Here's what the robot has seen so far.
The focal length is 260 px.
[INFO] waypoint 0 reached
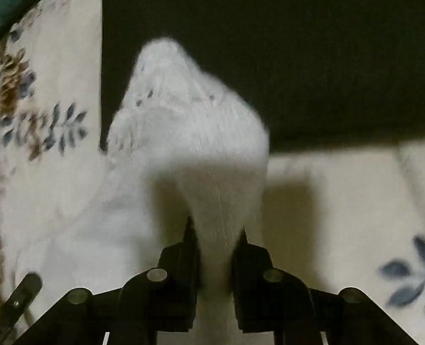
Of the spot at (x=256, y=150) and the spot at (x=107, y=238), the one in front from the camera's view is the spot at (x=256, y=150).
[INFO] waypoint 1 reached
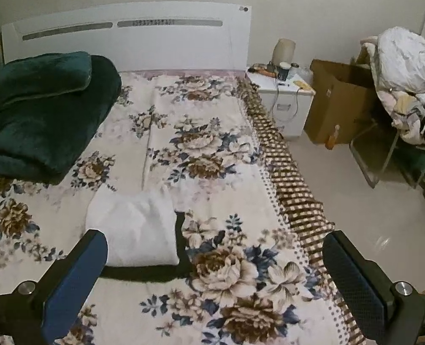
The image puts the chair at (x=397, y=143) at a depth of 61 inches.
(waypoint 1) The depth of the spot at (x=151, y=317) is 24 inches.
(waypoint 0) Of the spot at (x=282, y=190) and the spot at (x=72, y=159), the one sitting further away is the spot at (x=72, y=159).
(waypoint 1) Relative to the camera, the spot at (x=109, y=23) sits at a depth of 57 inches.
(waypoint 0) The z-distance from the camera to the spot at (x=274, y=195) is 5 inches.
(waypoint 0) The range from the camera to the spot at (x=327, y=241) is 4 inches.
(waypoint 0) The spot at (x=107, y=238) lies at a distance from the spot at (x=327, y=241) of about 5 inches.
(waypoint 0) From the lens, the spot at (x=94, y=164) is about 7 inches away.
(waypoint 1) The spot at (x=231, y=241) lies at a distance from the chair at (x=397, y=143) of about 61 inches.
